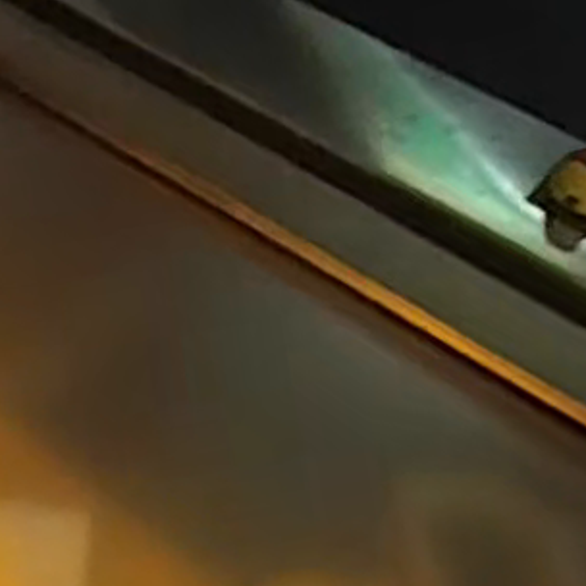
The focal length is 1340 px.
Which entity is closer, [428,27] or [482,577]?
[482,577]

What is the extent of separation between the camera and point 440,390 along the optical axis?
1048 millimetres

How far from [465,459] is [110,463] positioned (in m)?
0.312

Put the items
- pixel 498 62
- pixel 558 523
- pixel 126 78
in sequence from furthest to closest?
pixel 498 62, pixel 126 78, pixel 558 523

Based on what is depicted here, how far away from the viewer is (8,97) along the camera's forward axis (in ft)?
3.669

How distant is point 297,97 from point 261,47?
8.3 cm

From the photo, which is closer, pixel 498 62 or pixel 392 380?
pixel 392 380

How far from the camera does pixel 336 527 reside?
1.084m

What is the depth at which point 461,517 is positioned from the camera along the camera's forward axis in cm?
104.3

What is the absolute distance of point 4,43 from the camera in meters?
1.108

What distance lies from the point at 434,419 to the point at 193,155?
291 mm

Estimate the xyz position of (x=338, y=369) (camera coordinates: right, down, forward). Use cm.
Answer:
(3.6, 6.1, 108.7)

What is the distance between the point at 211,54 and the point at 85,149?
58.8 centimetres

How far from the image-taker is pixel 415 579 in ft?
3.419

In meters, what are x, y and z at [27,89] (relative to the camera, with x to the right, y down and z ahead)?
(-0.225, -0.173, 1.117)

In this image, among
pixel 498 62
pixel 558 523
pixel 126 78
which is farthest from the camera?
pixel 498 62

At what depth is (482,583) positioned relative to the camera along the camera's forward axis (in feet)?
3.370

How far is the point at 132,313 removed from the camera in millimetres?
1149

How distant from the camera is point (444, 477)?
1.050 m

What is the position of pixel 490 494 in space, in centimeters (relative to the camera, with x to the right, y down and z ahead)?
(14.6, 15.0, 103.3)

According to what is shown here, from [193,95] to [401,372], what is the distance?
284 mm

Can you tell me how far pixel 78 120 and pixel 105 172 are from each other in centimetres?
5.0
